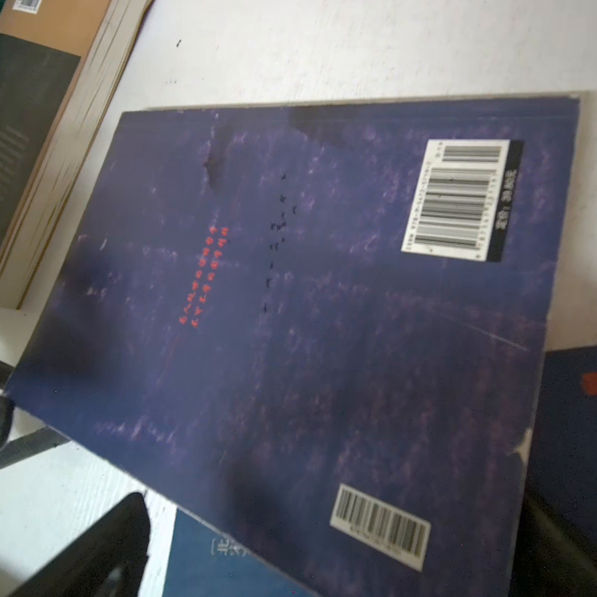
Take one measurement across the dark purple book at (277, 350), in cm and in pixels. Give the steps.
Actual size ≈ 15.4 cm
Endpoints: (248, 552), (313, 104)
Size in the image = √((313 − 248)² + (552 − 104)²) = 453 px
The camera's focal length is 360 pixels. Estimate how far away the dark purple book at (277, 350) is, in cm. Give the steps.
Depth = focal length × actual size / size in the image = 360 × 15.4 / 453 = 12.2 cm
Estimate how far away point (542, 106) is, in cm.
11.4
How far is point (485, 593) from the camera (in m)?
0.086
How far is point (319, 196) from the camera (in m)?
0.133
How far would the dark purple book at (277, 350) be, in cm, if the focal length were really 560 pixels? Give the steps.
Depth = focal length × actual size / size in the image = 560 × 15.4 / 453 = 19.0 cm
